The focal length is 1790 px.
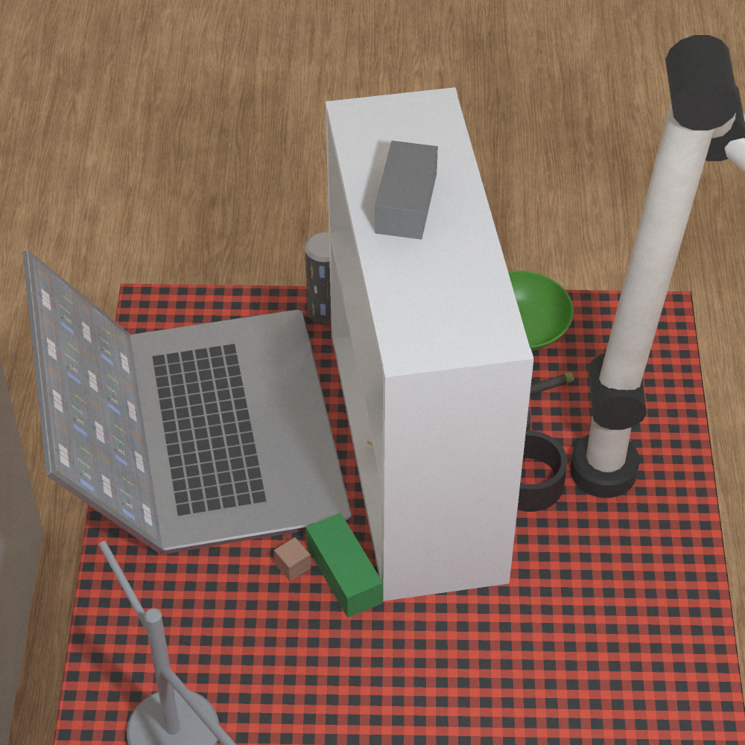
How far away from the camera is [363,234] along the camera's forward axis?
195.2 centimetres

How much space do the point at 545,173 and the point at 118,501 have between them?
5.272ft

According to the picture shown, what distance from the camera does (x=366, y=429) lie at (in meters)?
2.296

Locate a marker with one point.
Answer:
(551,383)

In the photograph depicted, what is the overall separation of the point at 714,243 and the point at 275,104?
36.60 inches

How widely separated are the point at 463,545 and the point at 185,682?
0.361m

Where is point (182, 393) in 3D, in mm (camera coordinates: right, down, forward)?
(-248, 28, 2335)

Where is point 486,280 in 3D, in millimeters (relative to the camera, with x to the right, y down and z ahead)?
(122, -98, 1909)

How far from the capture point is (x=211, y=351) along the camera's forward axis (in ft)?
7.814

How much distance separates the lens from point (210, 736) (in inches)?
79.42

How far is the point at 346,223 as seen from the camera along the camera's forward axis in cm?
223.0

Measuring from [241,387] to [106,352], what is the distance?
0.182 m

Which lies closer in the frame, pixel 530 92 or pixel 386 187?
pixel 386 187

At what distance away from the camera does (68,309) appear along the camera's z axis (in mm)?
2265

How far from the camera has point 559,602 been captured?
2147 mm

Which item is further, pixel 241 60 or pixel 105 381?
pixel 241 60

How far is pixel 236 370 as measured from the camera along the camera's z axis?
2.361 metres
